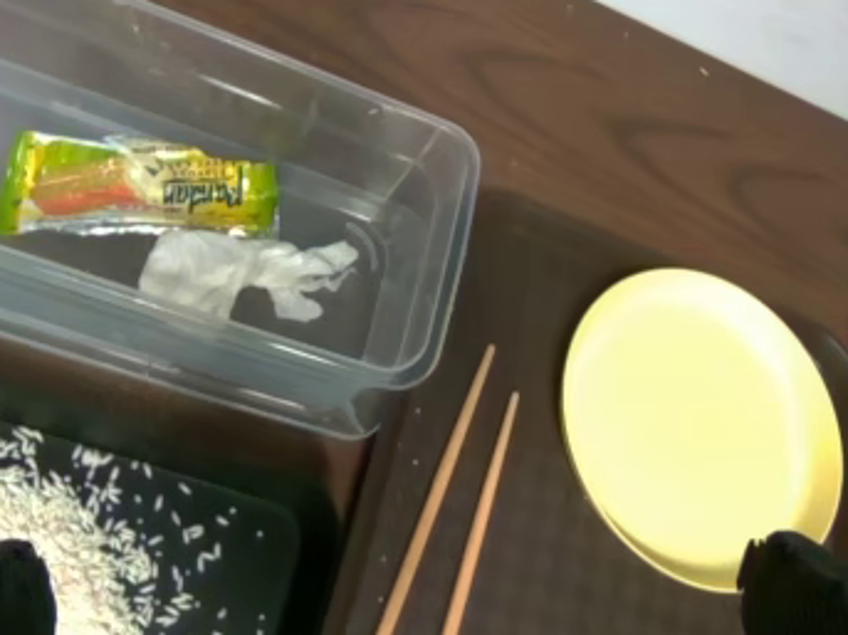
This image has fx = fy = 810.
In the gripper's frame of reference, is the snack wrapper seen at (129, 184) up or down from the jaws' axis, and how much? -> down by 5.7 cm
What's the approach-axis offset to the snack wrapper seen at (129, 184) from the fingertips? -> about 32.2 cm
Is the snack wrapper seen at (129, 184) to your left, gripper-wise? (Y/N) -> Y
